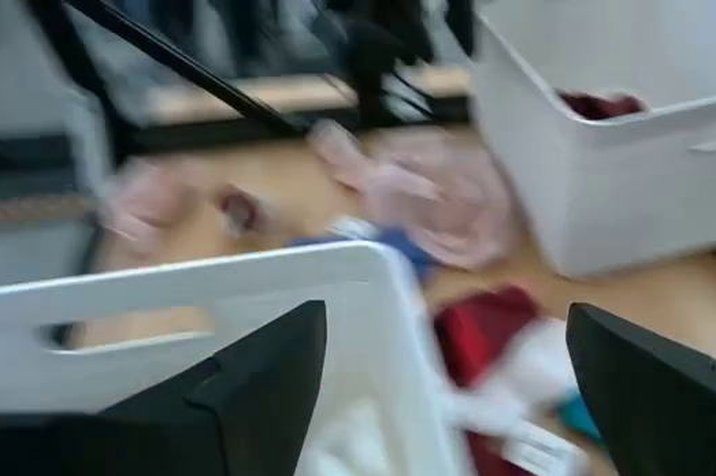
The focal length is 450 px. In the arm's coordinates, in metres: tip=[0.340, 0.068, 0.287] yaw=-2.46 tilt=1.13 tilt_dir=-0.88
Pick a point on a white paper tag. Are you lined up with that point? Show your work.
White paper tag: pixel (546, 456)
Spot straight below the gripper: below the picture
Error right in the picture ≈ 0.094 m
Error up in the picture ≈ 0.063 m
Picture right, in the arm's axes = (cos(yaw), sin(yaw)) = (cos(-2.46), sin(-2.46)) = (-0.777, -0.630)
Picture up, in the arm's axes = (-sin(yaw), cos(yaw)) = (0.630, -0.777)
Move = error right × picture right + error up × picture up = 0.094 × (-0.777, -0.630) + 0.063 × (0.630, -0.777) = (-0.033, -0.108) m
Goal = tip + move = (0.340, 0.068) + (-0.033, -0.108) = (0.307, -0.040) m
Length of the move = √((-0.033)² + (-0.108)²) = 0.113 m
Lined up (within 0.02 m)? 0.113 ≥ 0.02, so no
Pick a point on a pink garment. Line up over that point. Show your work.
Pink garment: pixel (431, 186)
Spot straight below the gripper: below the picture
Error right in the picture ≈ 0.011 m
Error up in the picture ≈ 0.355 m
Picture right, in the arm's axes = (cos(yaw), sin(yaw)) = (cos(-2.46), sin(-2.46)) = (-0.777, -0.630)
Picture up, in the arm's axes = (-sin(yaw), cos(yaw)) = (0.630, -0.777)
Move = error right × picture right + error up × picture up = 0.011 × (-0.777, -0.630) + 0.355 × (0.630, -0.777) = (0.215, -0.283) m
Goal = tip + move = (0.340, 0.068) + (0.215, -0.283) = (0.555, -0.215) m
Length of the move = √(0.215² + (-0.283)²) = 0.355 m
Lined up already (within 0.02 m)? 0.355 ≥ 0.02, so no
